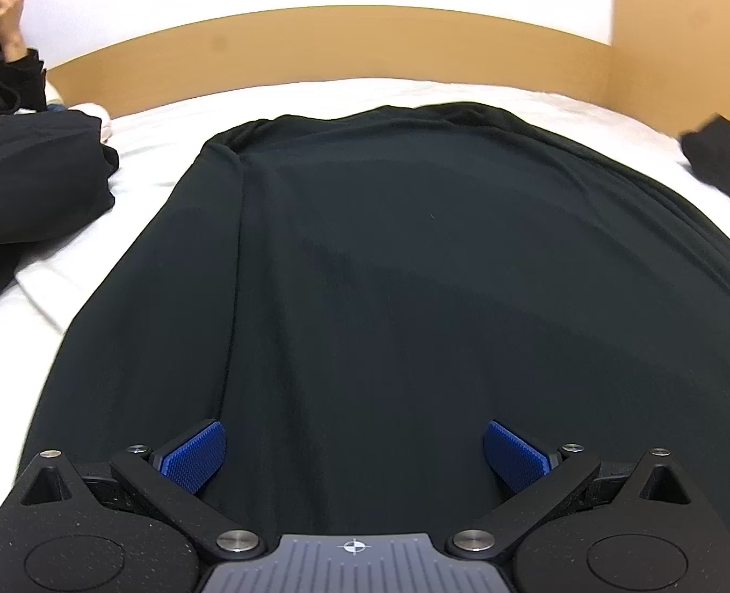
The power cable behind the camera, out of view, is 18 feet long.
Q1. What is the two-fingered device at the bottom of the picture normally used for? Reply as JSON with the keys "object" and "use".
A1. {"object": "gripper", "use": "grasping and holding objects"}

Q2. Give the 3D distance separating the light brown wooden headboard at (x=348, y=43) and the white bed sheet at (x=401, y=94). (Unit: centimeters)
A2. ~25.2 cm

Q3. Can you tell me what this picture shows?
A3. A robot gripper with blue finger pads faces a large dark cloth spread over a white surface, with a light brown panel behind it and other dark items at the sides.

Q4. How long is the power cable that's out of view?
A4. 18 feet

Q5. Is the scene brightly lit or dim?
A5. It is fairly brightly lit, with the white areas looking very bright.

